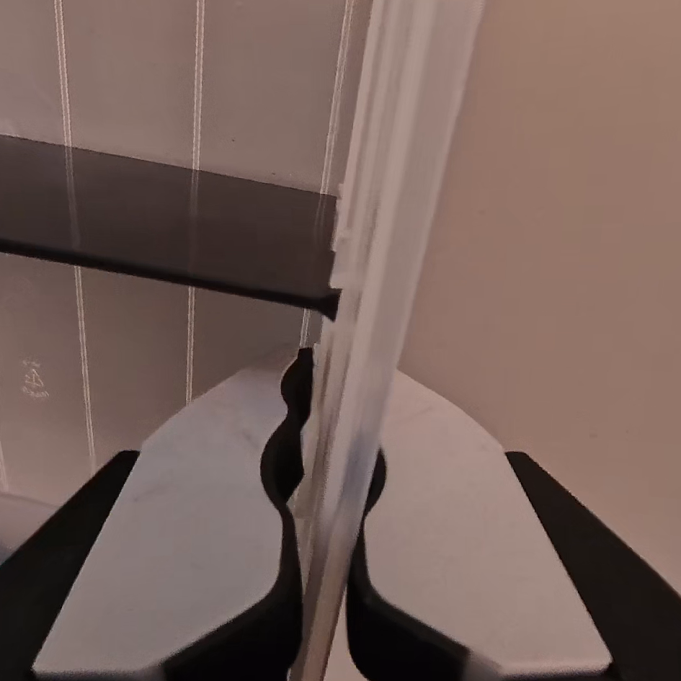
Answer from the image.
The spot at 80,16 is at a depth of 14.8 cm.
The z-distance from the camera to the spot at 179,103 is 15.4 cm.
Measured from the camera, the closer of the spot at 184,542 and the spot at 269,45 is the spot at 184,542.
Between the spot at 615,521 and the spot at 216,75, the object deeper in the scene is the spot at 615,521.
Straight-line distance, the spot at 216,75 to the spot at 615,521: 18.2 cm.
